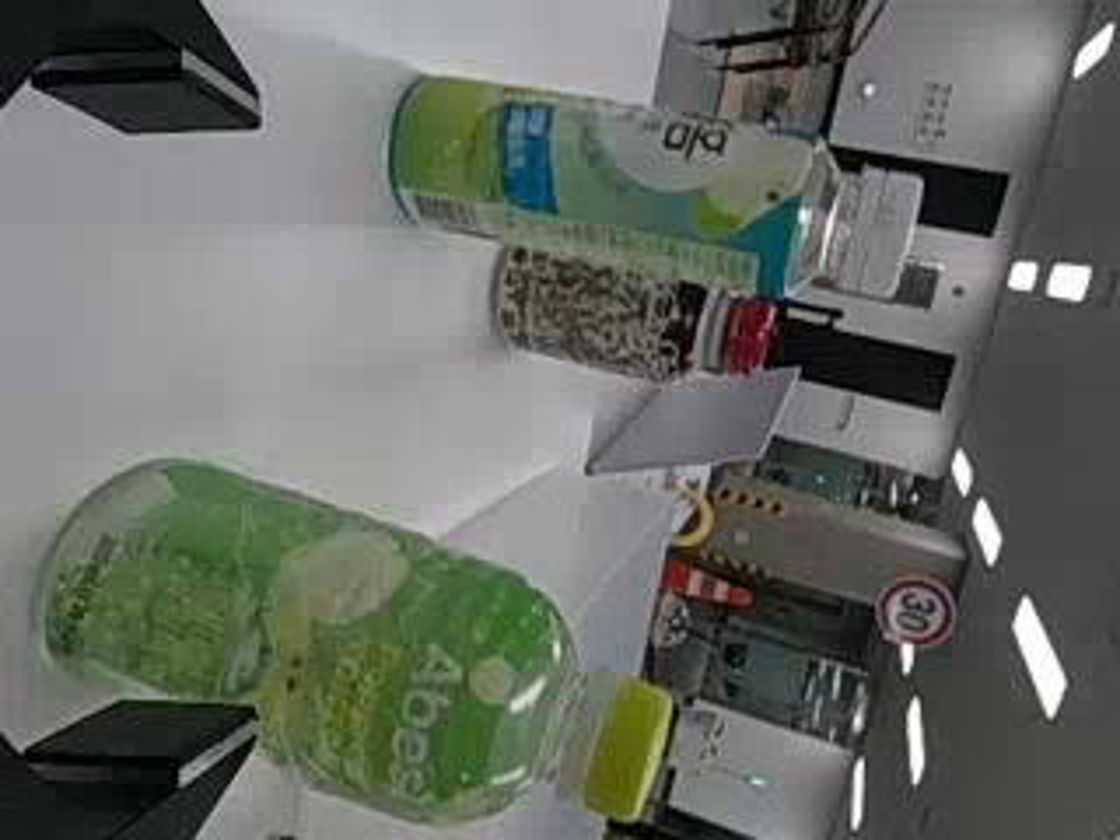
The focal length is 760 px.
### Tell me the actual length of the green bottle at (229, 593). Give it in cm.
15.1 cm.

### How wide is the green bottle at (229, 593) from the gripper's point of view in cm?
5.9 cm or so.

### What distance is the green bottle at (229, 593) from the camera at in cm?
Estimated at 17.2 cm.

